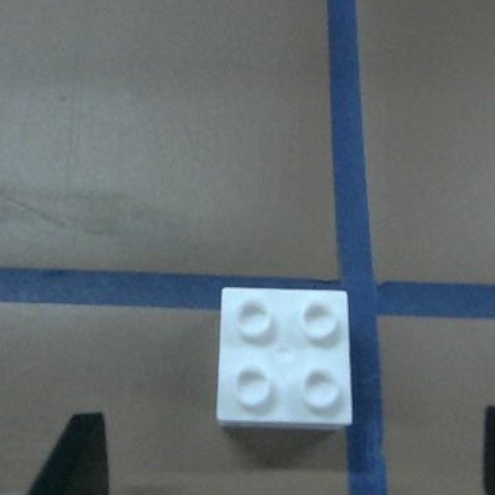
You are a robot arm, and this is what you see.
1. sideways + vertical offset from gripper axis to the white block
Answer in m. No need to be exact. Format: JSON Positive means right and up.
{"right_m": 0.00, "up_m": 0.03}
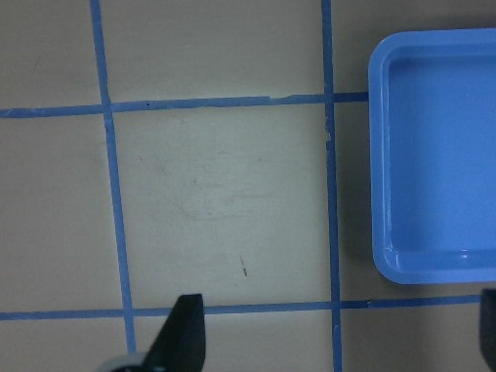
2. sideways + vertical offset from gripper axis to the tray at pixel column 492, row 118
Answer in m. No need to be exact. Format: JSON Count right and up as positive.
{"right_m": 0.19, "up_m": 0.04}
